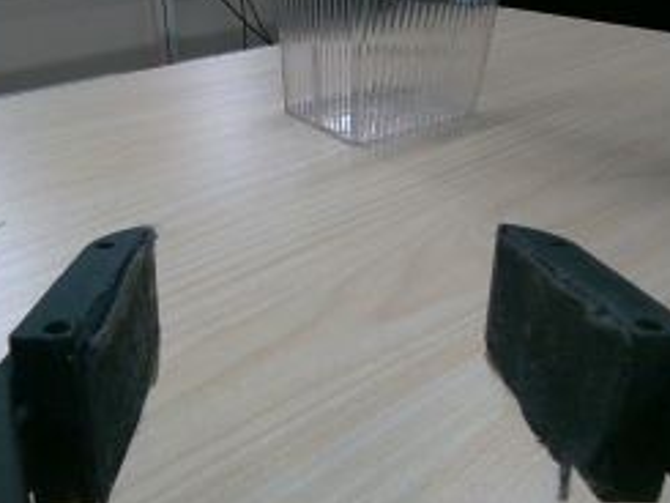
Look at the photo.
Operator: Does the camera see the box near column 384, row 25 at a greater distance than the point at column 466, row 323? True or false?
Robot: true
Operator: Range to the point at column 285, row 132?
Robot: around 0.356 m
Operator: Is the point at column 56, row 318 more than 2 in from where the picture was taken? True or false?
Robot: true
